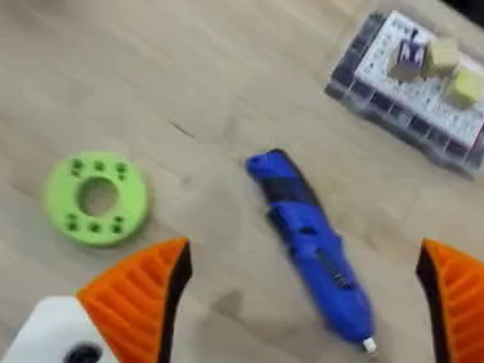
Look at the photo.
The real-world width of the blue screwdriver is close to 5.2 centimetres.
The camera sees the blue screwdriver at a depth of 45.0 centimetres.
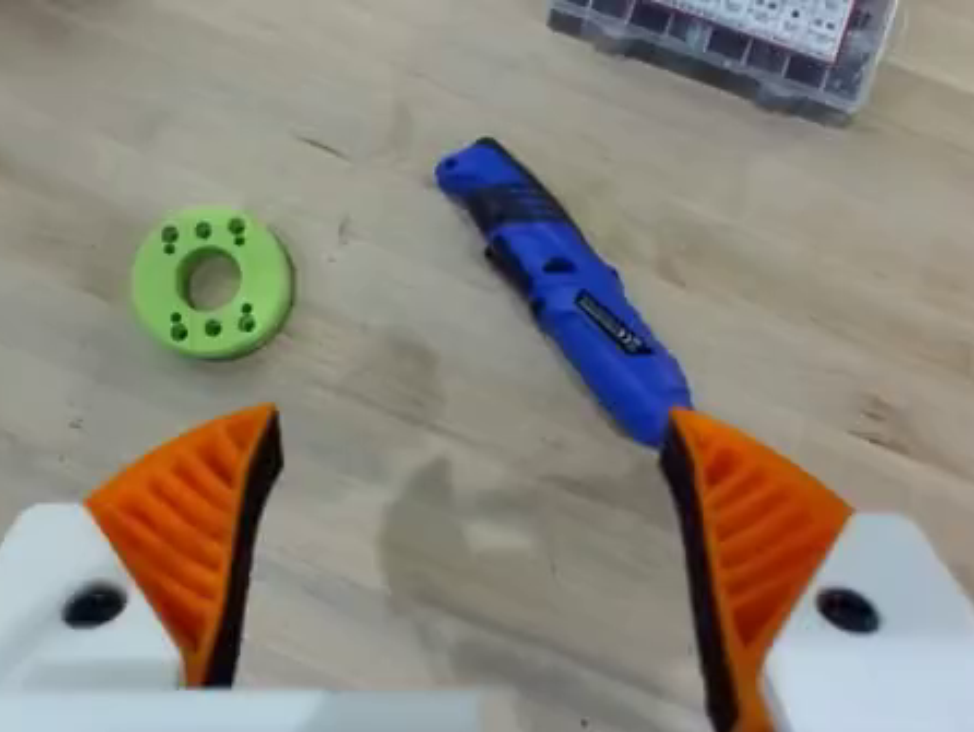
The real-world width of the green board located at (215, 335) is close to 9.2 centimetres.
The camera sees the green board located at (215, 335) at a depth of 47.0 centimetres.
